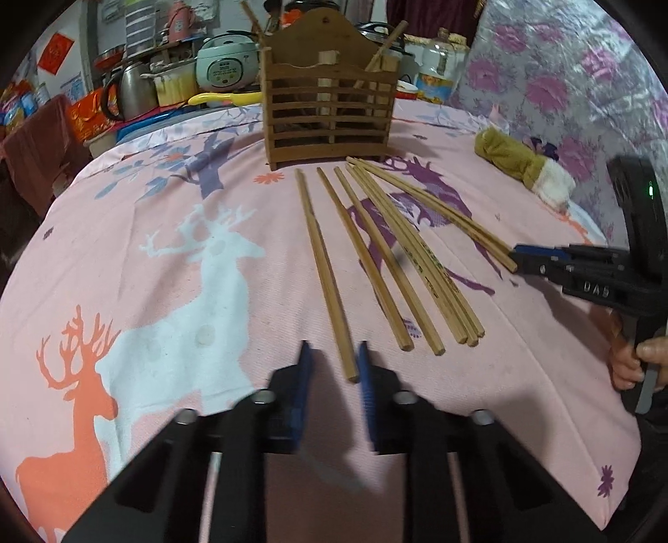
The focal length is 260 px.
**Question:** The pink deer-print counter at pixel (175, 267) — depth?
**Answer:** 154 mm

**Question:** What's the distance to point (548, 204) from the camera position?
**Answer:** 289 mm

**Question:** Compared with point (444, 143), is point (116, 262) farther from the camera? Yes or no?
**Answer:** no

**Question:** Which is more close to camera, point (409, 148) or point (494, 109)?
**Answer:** point (409, 148)

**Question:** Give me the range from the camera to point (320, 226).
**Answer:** 192 mm

